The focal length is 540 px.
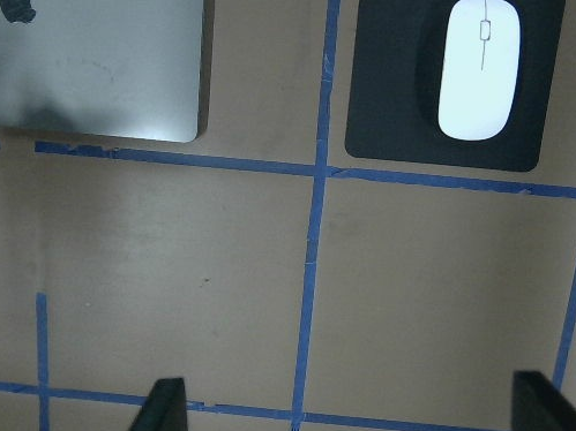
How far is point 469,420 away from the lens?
0.515 meters

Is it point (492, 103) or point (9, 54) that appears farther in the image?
point (9, 54)

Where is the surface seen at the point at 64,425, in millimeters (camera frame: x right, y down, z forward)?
(-221, 208, 545)

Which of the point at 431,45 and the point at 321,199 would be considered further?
the point at 321,199

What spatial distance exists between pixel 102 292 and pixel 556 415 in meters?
0.453

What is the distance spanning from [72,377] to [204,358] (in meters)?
0.132

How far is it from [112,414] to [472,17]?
1.597ft

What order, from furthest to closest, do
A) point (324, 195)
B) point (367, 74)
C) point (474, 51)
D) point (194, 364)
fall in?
point (194, 364), point (324, 195), point (367, 74), point (474, 51)

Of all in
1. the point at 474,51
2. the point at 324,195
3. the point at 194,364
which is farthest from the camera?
the point at 194,364

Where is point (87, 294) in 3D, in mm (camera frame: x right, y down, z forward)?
(-186, 73, 509)

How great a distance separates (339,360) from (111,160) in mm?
276

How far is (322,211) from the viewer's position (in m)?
0.474

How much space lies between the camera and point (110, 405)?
536mm

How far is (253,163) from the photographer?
1.530 ft

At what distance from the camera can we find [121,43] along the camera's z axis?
442 mm

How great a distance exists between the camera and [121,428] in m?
0.541

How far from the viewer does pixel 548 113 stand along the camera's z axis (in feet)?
1.444

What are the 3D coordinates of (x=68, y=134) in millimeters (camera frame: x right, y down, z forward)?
(-191, -71, 472)

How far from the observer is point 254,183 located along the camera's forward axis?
472mm

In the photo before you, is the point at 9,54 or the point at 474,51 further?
the point at 9,54

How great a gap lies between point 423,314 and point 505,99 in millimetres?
203

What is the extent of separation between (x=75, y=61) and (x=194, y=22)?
105mm

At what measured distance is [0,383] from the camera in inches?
21.17
